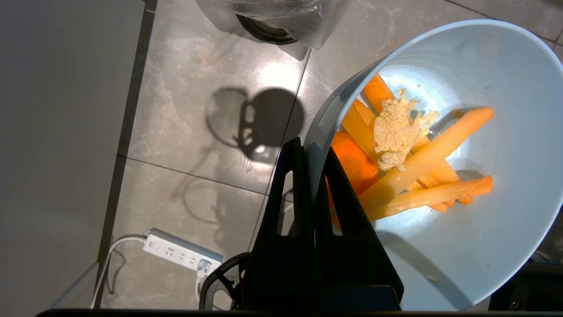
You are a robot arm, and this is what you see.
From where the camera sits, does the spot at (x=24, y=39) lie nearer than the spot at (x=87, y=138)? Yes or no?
yes
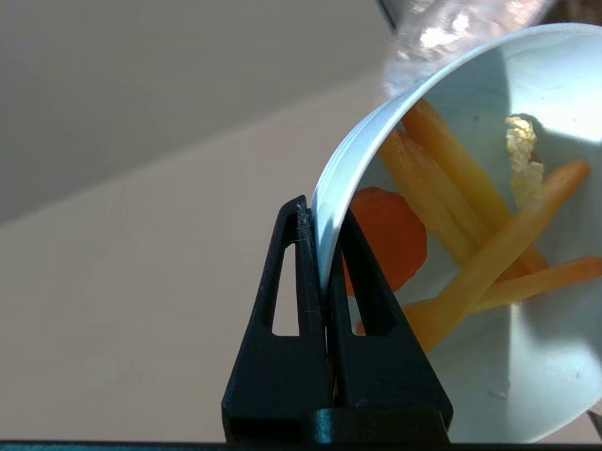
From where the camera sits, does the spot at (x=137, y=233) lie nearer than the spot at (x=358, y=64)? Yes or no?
yes
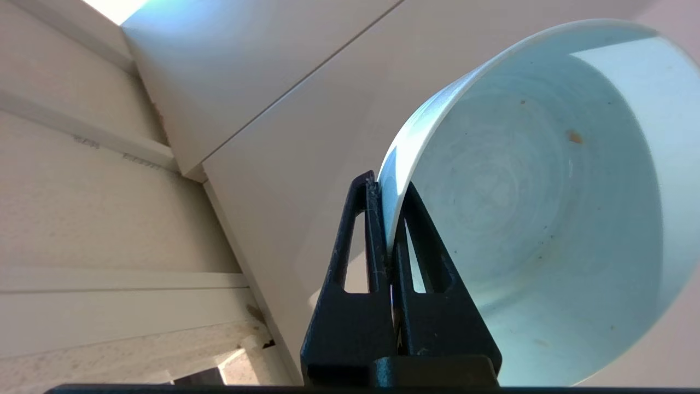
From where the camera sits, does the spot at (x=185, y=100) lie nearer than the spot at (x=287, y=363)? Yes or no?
no
